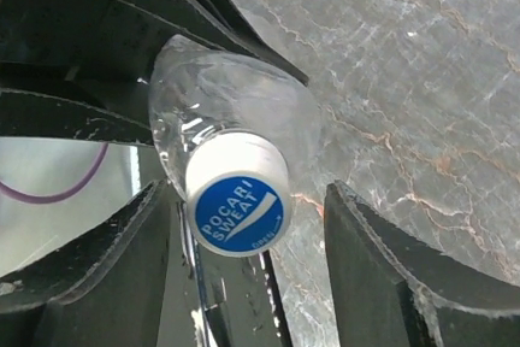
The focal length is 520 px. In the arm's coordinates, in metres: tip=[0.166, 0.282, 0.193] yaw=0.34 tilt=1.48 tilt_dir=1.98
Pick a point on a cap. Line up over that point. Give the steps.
Cap: pixel (235, 174)
Going straight down, the gripper lands at: (247, 189)
Offset right in the picture ~ 0.006 m (measured parallel to the ground, though from here the point appears left of the landing spot)
Offset up in the picture ~ -0.002 m
Picture right, in the arm's axes = (cos(yaw), sin(yaw)) = (cos(0.34), sin(0.34)) = (0.943, 0.333)
Picture up, in the arm's axes = (-sin(yaw), cos(yaw)) = (-0.333, 0.943)
Move = offset right * picture right + offset up * picture up = 0.006 * (0.943, 0.333) + (-0.002) * (-0.333, 0.943) = (0.006, 0.000) m
Target = tip + move = (0.166, 0.282) + (0.006, 0.000) = (0.172, 0.282) m
Length of the move = sqrt(0.006**2 + 0.000**2) = 0.006 m
Lined up before the move (within 0.02 m)? 0.006 < 0.02, so yes
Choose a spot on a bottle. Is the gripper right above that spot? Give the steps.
Bottle: pixel (235, 122)
Going straight down, the gripper lands at: (247, 189)
Offset right in the picture ~ -0.004 m
Offset up in the picture ~ 0.025 m
Picture right, in the arm's axes = (cos(yaw), sin(yaw)) = (cos(0.34), sin(0.34)) = (0.943, 0.333)
Picture up, in the arm's axes = (-sin(yaw), cos(yaw)) = (-0.333, 0.943)
Move = offset right * picture right + offset up * picture up = -0.004 * (0.943, 0.333) + 0.025 * (-0.333, 0.943) = (-0.012, 0.022) m
Target = tip + move = (0.166, 0.282) + (-0.012, 0.022) = (0.154, 0.304) m
Length of the move = sqrt((-0.012)**2 + 0.022**2) = 0.025 m
Lined up (within 0.02 m)? 0.025 >= 0.02, so no
